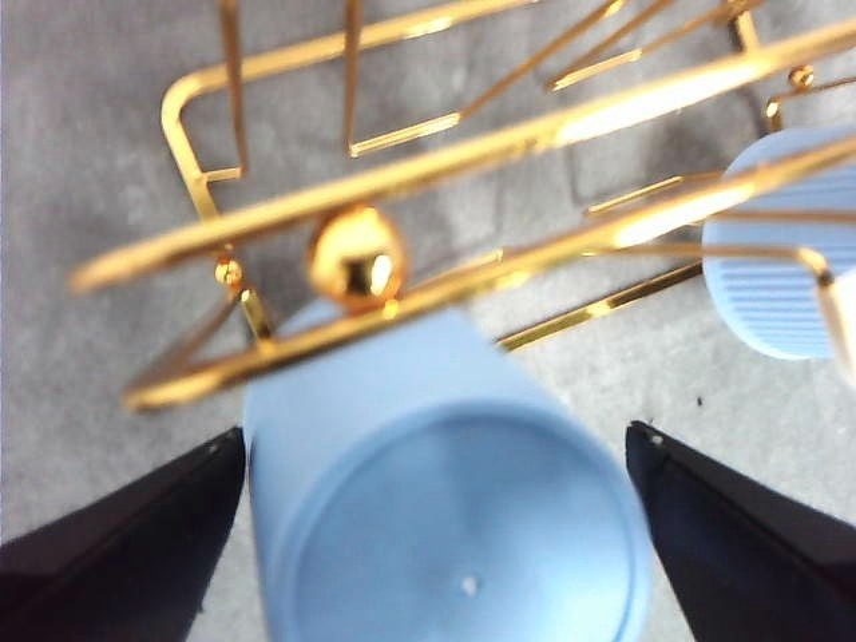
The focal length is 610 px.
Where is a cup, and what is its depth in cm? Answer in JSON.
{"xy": [442, 522], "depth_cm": 9.5}
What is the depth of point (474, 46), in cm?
23.5
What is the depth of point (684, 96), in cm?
25.5
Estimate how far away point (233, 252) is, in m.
0.219
